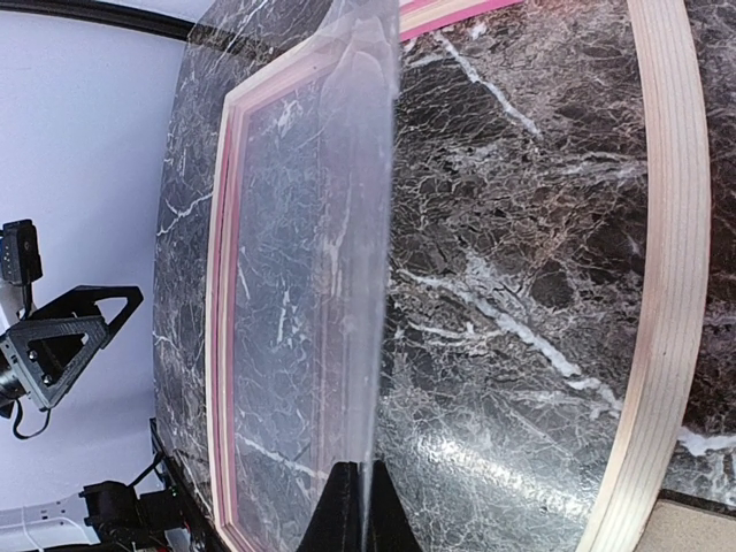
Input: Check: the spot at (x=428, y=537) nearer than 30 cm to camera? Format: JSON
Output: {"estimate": true}
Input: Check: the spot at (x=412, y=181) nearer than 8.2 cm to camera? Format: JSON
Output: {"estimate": false}
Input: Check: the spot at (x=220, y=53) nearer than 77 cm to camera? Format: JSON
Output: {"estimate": true}
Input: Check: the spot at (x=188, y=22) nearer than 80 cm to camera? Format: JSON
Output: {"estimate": true}
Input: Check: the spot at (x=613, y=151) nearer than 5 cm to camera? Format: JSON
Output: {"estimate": false}
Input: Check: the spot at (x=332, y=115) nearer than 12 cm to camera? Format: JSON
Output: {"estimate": false}
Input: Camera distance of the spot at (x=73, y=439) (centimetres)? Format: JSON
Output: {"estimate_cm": 54.3}
